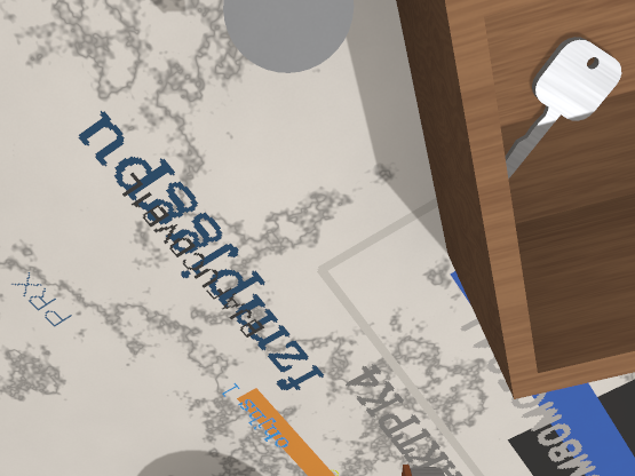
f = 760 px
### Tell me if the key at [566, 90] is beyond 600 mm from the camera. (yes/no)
No.

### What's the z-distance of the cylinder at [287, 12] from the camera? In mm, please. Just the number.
193

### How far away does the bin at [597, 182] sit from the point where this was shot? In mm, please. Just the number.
285

